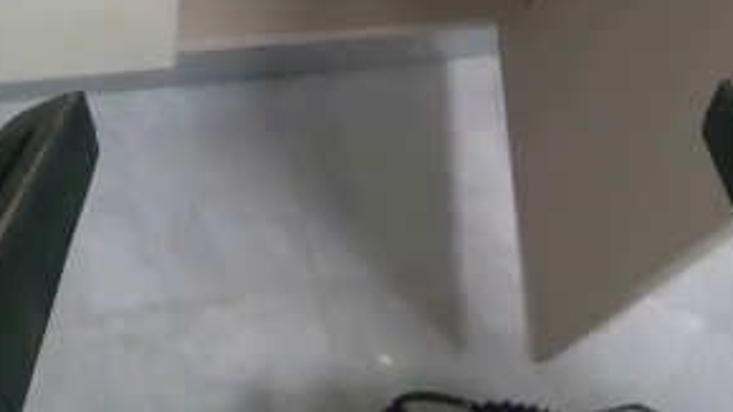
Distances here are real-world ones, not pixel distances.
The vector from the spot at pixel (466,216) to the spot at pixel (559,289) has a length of 15 cm.
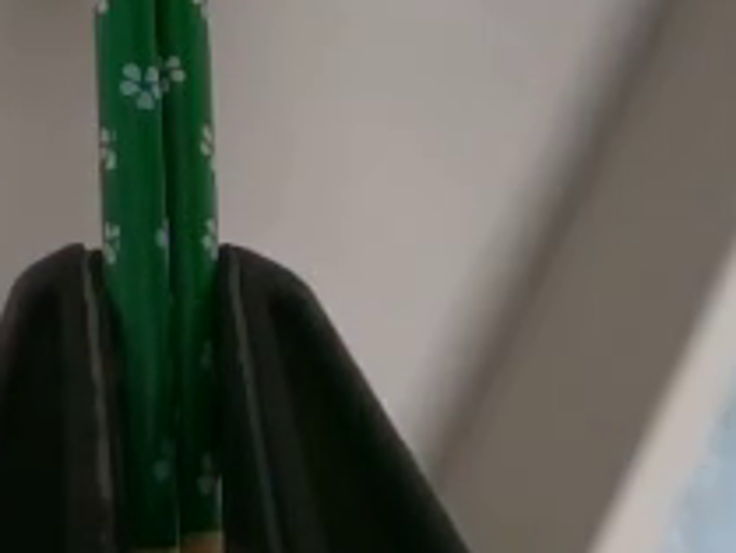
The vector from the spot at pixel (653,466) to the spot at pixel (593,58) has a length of 22 cm.
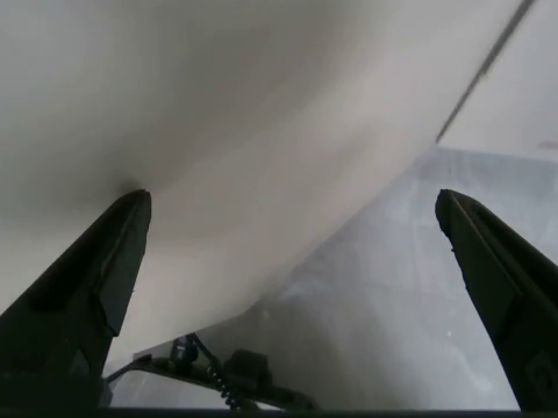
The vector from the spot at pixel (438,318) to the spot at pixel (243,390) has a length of 36 cm.
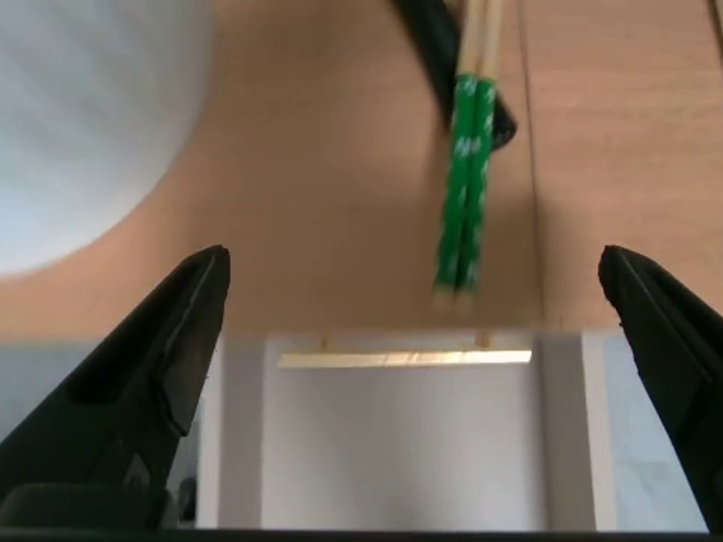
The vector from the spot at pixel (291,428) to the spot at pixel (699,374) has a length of 52 cm.
